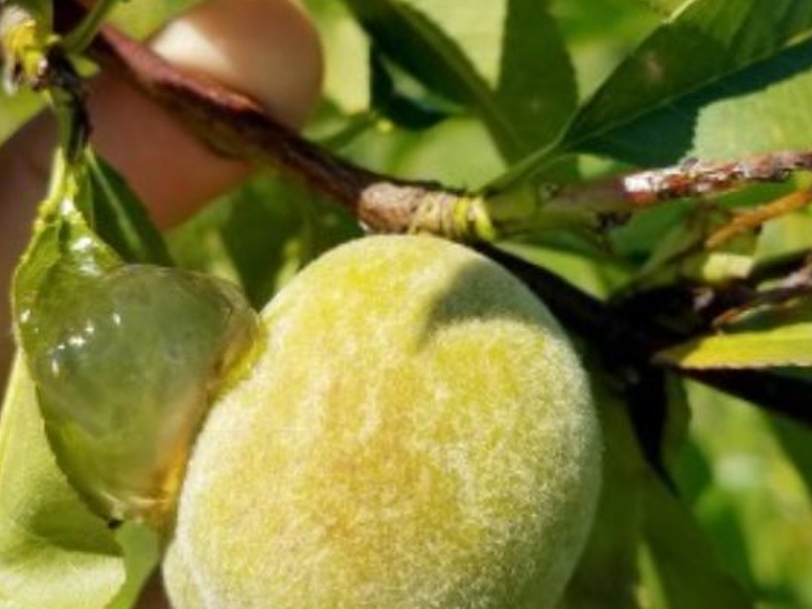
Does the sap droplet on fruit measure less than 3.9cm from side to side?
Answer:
yes
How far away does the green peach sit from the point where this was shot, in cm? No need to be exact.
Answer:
26cm
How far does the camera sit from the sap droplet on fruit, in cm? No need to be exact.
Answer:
27cm
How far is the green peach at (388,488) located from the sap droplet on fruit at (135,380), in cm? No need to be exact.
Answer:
3cm
